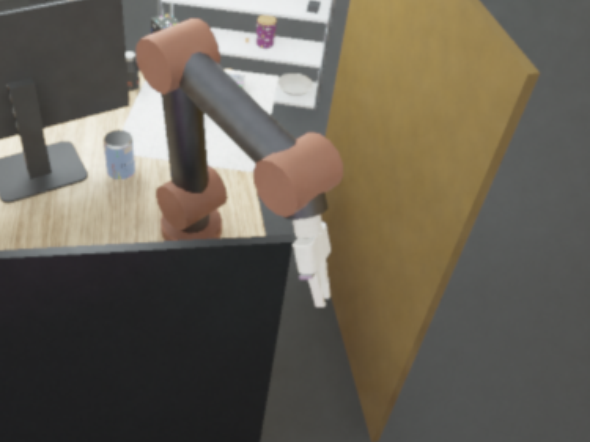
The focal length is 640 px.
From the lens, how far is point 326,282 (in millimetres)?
1216

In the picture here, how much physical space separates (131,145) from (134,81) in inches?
14.88

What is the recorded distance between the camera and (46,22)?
1.289m

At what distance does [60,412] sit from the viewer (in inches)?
61.11

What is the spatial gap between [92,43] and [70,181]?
0.351m

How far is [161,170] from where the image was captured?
160.1cm

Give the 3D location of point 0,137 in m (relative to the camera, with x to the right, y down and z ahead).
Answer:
(-0.686, -0.193, 1.417)

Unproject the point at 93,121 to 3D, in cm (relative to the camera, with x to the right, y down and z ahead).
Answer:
(-55.6, -27.4, 170.5)

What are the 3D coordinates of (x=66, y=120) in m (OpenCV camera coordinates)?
(-0.552, -0.243, 1.485)

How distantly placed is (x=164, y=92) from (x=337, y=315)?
4.222 feet

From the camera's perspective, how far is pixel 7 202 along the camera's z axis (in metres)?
1.457

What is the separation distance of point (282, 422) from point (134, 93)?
1074 millimetres

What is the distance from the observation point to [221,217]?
146.6cm

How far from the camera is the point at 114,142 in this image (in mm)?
1491

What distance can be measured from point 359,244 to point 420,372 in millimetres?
504

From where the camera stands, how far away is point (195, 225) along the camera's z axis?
1405mm

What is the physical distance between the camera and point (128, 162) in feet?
5.016
